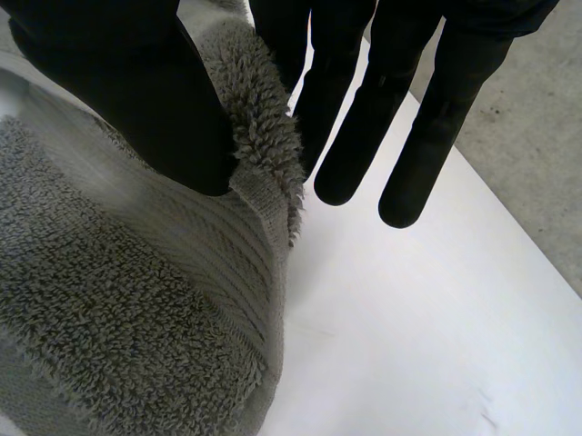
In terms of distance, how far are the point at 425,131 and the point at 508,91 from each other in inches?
19.89

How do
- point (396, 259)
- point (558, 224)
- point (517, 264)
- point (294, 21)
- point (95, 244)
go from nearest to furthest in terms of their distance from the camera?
1. point (294, 21)
2. point (95, 244)
3. point (396, 259)
4. point (517, 264)
5. point (558, 224)

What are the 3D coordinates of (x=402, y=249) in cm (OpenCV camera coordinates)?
(10.3, 3.1, 32.1)

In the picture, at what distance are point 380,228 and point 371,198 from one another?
0.108ft

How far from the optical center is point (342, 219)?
0.295 m

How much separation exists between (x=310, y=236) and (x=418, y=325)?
112 millimetres

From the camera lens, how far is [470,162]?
57.7cm

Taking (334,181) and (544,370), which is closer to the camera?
(334,181)

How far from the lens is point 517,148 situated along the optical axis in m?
0.529

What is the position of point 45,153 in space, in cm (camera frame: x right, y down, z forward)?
(-12.6, -3.2, 18.5)

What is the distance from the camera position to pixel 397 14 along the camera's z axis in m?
0.105

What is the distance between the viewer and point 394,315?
0.882 ft

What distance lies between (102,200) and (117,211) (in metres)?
0.010

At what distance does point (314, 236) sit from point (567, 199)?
0.457m

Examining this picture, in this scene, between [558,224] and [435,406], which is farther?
[558,224]

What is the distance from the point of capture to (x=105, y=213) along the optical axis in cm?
18.0

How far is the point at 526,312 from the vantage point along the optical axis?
399 mm

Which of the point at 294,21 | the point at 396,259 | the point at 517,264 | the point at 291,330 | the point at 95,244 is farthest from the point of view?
the point at 517,264

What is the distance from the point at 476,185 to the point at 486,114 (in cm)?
11.1

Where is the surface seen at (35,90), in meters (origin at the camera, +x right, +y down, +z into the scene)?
(-0.133, -0.066, 0.187)

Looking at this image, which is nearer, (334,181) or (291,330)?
(334,181)

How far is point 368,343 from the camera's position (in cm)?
24.1

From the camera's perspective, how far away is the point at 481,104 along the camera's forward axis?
0.542 metres
